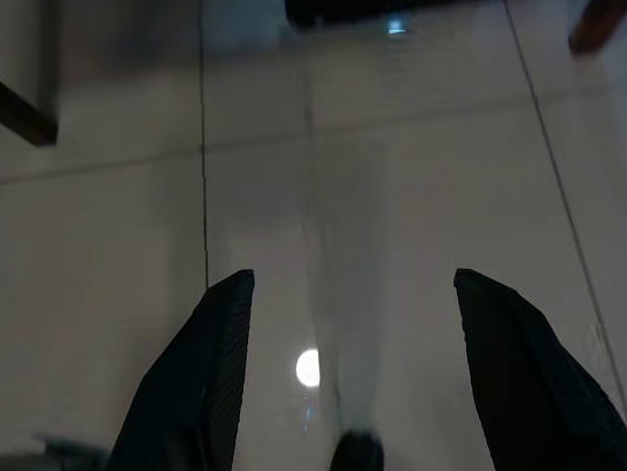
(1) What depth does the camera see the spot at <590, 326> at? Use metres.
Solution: About 0.65 metres
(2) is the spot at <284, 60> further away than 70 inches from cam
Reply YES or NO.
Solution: NO
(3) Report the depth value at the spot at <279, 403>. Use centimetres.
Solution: About 66 centimetres
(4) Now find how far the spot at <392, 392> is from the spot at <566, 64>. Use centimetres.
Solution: About 63 centimetres
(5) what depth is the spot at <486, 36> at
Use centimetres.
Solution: About 84 centimetres
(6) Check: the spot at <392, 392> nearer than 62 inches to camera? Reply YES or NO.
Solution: YES
